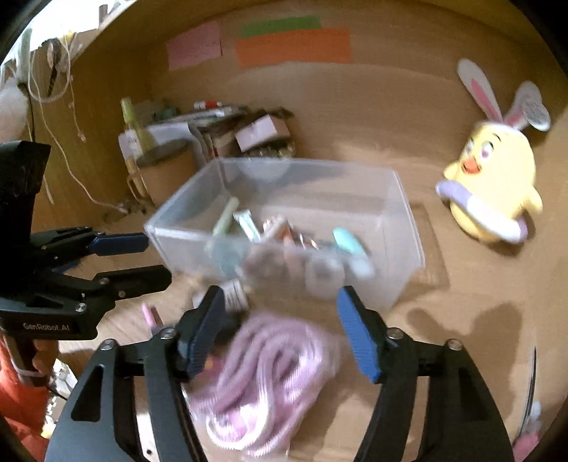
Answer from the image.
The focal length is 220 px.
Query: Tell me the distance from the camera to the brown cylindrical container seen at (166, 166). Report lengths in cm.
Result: Depth: 26.5 centimetres.
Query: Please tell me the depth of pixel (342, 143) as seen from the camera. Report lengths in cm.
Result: Maybe 35.9 centimetres.
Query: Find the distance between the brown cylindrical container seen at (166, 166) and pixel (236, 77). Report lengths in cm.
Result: Close to 22.9 centimetres.
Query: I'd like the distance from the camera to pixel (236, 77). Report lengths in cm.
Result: Around 33.3 centimetres.
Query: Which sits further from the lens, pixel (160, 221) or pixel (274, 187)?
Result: pixel (274, 187)
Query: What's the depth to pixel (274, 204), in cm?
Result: About 33.2 centimetres from the camera.
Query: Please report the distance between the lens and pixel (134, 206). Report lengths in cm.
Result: About 37.5 centimetres from the camera.
